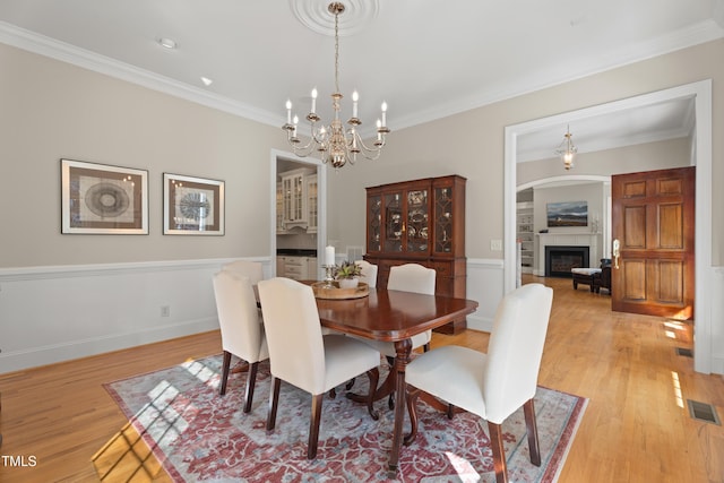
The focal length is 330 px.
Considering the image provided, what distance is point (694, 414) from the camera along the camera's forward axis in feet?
6.77

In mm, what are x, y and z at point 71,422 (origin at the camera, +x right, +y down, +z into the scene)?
(-1773, 1106, 1992)

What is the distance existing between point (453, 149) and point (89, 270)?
4.17 m

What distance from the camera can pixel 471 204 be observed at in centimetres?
402

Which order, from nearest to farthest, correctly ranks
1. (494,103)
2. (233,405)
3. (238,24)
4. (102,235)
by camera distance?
(233,405)
(238,24)
(102,235)
(494,103)

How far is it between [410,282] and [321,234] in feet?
9.24

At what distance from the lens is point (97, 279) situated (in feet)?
10.4

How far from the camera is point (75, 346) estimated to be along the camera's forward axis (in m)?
3.02

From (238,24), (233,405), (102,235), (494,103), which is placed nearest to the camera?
(233,405)

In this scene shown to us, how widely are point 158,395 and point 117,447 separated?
0.60 m

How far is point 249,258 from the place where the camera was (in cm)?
434

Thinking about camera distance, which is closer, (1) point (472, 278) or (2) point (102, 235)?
(2) point (102, 235)

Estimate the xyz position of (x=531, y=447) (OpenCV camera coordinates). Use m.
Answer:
(0.84, 1.02, 1.61)

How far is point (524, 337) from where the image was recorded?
55.6 inches

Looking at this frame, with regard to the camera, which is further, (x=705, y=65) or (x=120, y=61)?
(x=120, y=61)

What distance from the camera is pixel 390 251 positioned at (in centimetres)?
436

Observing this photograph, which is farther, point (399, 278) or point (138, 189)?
point (138, 189)

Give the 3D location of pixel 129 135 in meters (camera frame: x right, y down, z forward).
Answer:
(-2.38, -1.09, 3.33)

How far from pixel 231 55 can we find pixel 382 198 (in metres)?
2.36

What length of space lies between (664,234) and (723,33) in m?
2.96

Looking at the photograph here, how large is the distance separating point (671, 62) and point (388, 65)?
2.44 metres

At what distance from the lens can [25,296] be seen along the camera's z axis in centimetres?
279

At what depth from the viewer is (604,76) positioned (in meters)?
3.12
